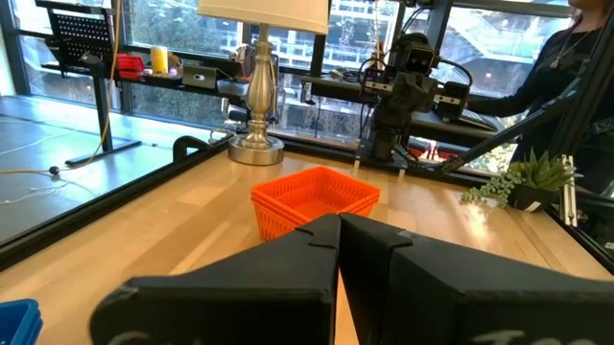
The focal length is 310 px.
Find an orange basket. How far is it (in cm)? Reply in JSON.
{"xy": [317, 192], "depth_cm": 51.1}
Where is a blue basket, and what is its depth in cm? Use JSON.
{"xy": [20, 312], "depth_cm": 20.2}
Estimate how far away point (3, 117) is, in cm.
296.0
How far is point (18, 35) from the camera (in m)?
3.28
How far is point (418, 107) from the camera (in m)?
0.53
